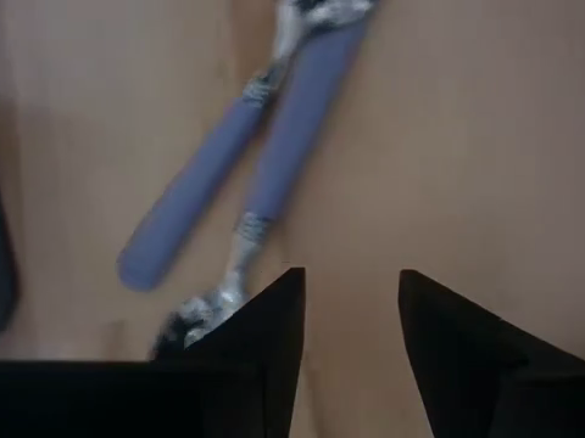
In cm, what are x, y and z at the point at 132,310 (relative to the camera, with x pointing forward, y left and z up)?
(16.1, 6.3, -3.6)

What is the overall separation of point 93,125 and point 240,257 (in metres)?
0.088

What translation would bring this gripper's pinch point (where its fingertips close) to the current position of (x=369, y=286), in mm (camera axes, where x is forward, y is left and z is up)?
(27, -8, -3)

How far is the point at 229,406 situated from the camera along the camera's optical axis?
4.3 centimetres

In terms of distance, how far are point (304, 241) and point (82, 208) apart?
0.097 metres

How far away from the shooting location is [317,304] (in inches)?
5.49

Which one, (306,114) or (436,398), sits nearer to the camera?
(436,398)

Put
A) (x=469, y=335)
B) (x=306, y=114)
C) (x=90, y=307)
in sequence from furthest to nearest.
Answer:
(x=90, y=307) → (x=306, y=114) → (x=469, y=335)

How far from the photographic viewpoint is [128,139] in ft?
0.552

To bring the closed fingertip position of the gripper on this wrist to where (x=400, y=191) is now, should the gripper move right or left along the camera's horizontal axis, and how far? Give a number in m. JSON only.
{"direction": "right", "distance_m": 0.019}

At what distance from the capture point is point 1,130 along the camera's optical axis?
0.188 metres

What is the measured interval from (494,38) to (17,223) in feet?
0.674

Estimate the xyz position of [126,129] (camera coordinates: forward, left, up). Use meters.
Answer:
(0.169, 0.069, 0.037)

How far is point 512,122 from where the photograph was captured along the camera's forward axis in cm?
12.6

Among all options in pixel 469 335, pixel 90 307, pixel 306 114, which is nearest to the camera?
pixel 469 335

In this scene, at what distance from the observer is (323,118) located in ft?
0.473

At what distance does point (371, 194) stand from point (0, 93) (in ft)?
0.578

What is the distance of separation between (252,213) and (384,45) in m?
0.077

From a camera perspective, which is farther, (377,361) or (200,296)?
(200,296)

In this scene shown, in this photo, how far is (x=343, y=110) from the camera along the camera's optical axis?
14.3 cm

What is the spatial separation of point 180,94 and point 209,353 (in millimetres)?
127

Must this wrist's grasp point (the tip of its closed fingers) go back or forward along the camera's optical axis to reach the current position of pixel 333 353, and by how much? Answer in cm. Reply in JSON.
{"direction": "forward", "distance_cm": 2.8}

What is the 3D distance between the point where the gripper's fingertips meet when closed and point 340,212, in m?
0.039

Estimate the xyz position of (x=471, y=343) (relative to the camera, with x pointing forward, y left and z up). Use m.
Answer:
(0.064, -0.030, -0.021)

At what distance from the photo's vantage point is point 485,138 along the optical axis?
12.8 centimetres

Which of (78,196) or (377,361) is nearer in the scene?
(377,361)

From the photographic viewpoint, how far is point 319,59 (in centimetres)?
14.2
